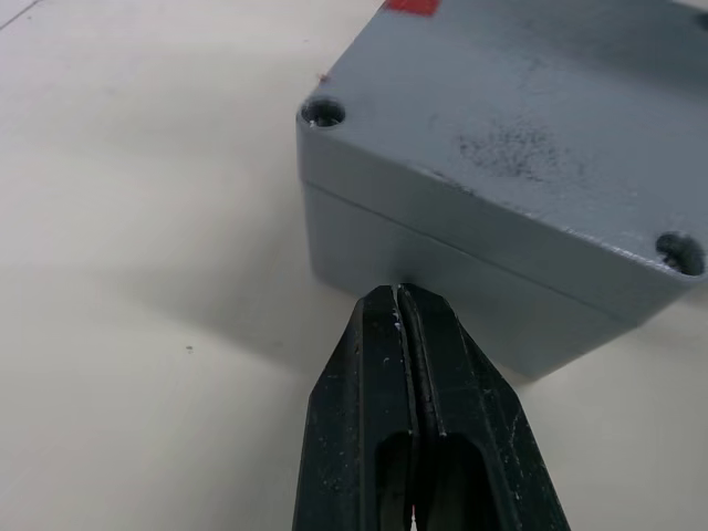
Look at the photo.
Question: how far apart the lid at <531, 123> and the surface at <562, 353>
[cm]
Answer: 5.0

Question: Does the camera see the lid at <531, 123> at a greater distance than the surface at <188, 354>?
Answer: no

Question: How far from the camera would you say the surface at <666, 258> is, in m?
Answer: 0.067

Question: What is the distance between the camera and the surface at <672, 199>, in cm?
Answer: 7.2

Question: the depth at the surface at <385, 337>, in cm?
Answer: 7.4

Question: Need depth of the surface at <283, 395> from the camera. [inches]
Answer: 4.3

